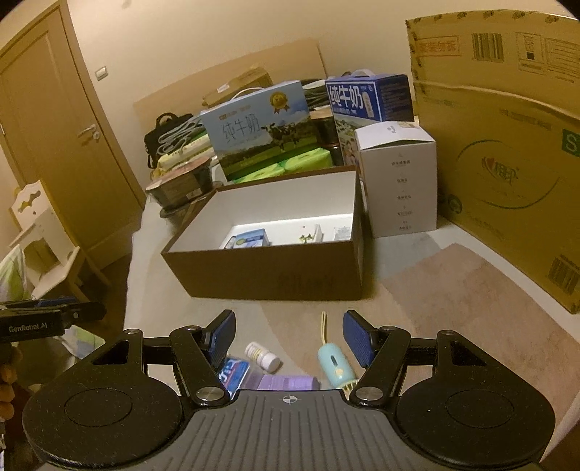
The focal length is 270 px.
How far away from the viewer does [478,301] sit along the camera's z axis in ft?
1.083

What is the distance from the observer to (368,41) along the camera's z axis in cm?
116.2

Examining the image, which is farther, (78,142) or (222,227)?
(78,142)

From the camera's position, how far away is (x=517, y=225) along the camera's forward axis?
312 mm

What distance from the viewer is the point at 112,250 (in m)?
1.803

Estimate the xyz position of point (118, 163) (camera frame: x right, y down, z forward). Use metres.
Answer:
(-1.193, -0.603, 1.537)

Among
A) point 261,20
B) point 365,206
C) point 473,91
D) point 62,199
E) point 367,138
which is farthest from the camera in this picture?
point 62,199

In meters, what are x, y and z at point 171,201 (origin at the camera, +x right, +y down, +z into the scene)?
(-0.332, -0.137, 0.700)

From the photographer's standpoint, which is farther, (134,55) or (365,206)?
(134,55)

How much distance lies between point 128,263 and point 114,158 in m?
0.772

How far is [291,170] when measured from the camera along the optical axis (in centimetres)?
67.3

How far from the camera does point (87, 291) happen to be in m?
1.544

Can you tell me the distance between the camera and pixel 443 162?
0.428m

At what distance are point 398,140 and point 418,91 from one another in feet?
0.416

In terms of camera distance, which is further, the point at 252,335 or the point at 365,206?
the point at 365,206

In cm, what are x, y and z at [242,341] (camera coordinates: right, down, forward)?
(-7.6, 14.4, 41.0)

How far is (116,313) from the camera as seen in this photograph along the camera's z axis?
51.87 inches

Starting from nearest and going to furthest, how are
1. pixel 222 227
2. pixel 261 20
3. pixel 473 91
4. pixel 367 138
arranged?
pixel 473 91 → pixel 367 138 → pixel 222 227 → pixel 261 20

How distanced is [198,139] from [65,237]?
3.348ft

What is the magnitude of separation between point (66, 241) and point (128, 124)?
0.857 metres

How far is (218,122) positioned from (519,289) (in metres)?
0.727

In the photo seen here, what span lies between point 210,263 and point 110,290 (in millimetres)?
1543

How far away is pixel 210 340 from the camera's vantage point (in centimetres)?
9.5
